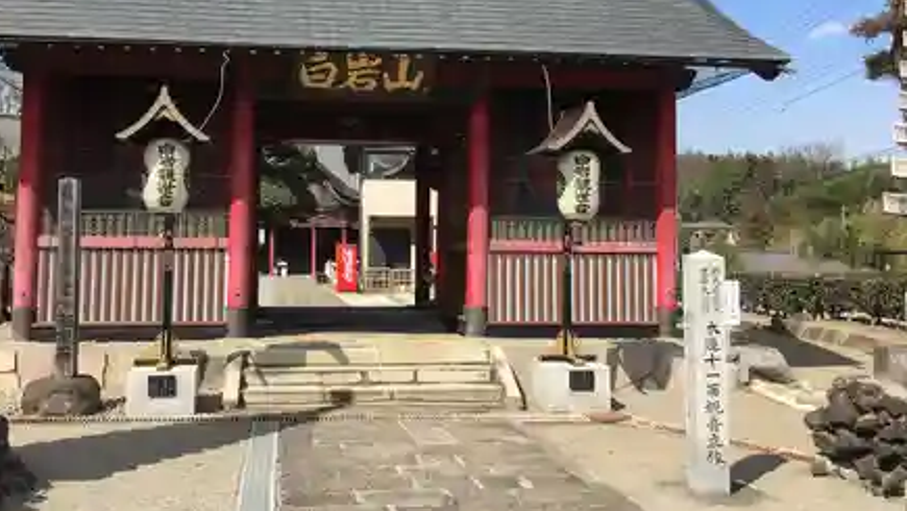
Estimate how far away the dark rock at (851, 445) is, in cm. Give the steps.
Opposite edges: (835, 442), (871, 442)
Actual size ≈ 32.5 cm
Size in the image = 871 − 835 = 36 px
Focal length ≈ 900 px
Depth = focal length × actual size / size in the image = 900 × 32.5 / 36 = 812.5 cm
